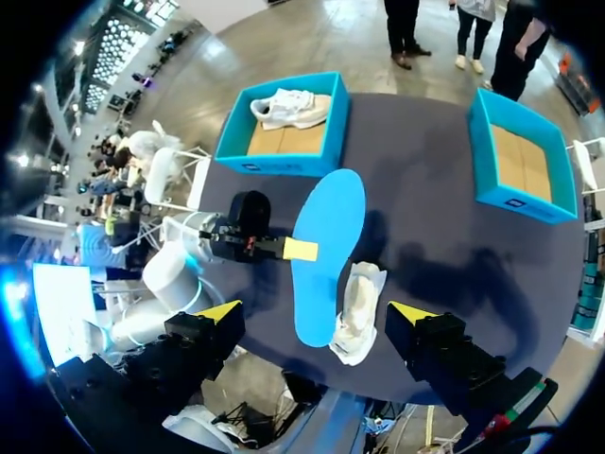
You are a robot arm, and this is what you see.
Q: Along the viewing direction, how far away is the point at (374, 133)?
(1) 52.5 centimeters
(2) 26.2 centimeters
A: 1
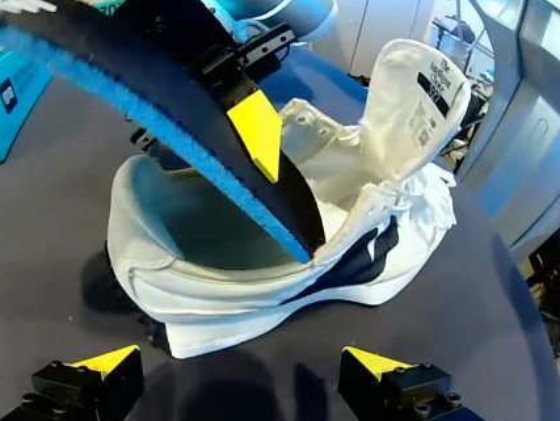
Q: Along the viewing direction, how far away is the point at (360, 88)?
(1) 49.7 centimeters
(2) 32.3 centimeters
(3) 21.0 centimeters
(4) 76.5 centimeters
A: 1
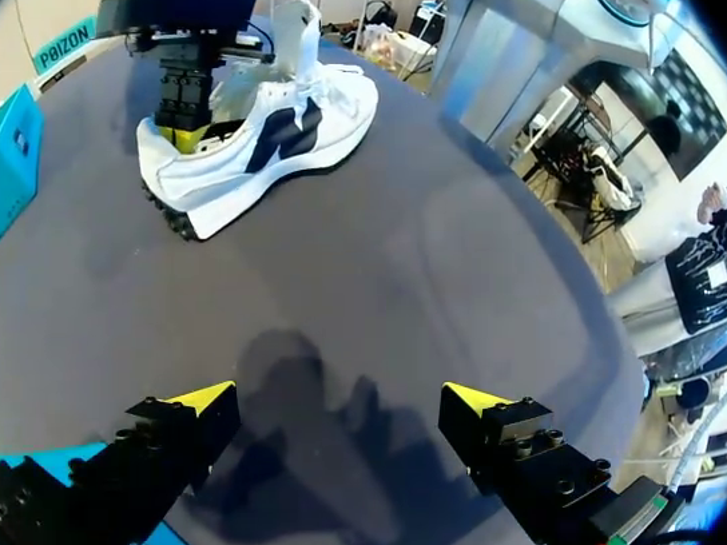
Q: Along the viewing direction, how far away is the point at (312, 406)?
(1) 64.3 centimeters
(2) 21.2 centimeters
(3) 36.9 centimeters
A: 2
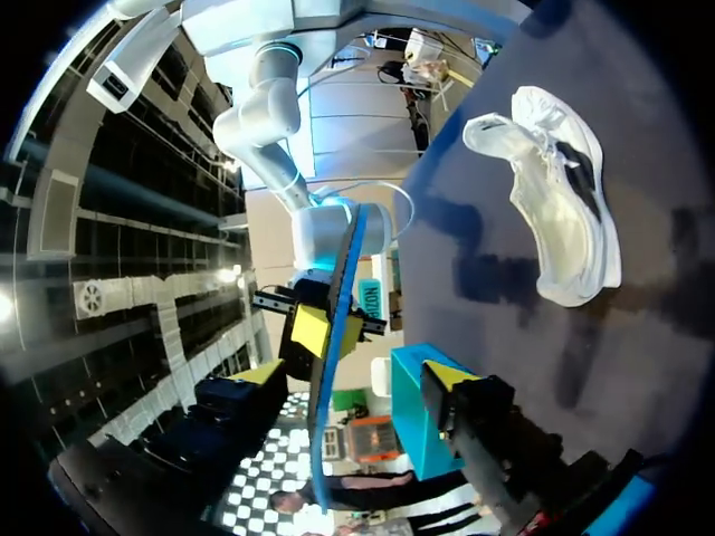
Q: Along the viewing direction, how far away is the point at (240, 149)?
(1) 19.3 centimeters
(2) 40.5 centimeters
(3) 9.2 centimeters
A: 2
